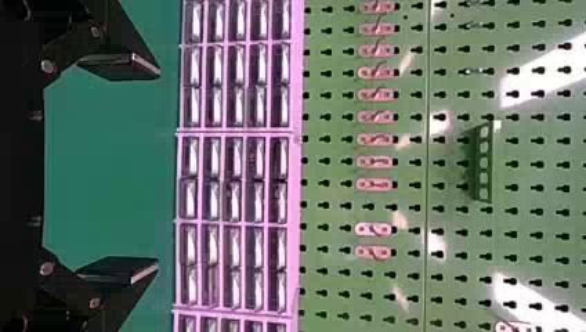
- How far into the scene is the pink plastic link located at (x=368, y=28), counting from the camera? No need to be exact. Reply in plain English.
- It's about 26 in away.
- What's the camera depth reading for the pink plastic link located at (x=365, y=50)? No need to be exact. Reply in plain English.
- It's 26 in away.
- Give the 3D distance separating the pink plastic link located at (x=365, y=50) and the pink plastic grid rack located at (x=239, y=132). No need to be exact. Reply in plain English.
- ~14 in
